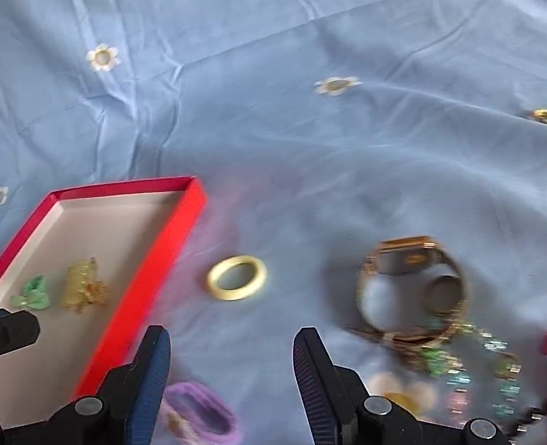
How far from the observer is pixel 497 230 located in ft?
0.593

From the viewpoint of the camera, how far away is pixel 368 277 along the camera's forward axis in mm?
193

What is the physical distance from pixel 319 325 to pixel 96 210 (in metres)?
0.277

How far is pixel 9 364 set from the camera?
0.238 meters

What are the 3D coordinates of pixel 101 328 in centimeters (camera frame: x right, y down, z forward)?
(-12.4, 7.7, 24.1)

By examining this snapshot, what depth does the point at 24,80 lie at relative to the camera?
47.3 cm

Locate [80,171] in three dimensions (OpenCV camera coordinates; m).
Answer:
(-0.270, -0.075, 0.471)

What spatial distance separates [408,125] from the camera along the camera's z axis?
0.269m

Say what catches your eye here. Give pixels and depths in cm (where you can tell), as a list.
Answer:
- purple hair tie [202,414]
- blue sheet [281,38]: 40.9 cm
- watch [413,297]: 18.3 cm

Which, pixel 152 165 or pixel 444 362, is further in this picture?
pixel 152 165

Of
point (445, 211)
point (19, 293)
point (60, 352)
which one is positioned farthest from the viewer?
point (19, 293)

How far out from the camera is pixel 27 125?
0.503 meters

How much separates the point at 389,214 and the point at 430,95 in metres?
0.135

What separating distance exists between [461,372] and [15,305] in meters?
0.341

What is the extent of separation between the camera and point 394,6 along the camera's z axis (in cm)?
35.7

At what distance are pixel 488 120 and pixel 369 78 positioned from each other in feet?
0.474

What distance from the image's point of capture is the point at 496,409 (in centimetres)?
12.5

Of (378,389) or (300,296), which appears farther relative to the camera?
(300,296)
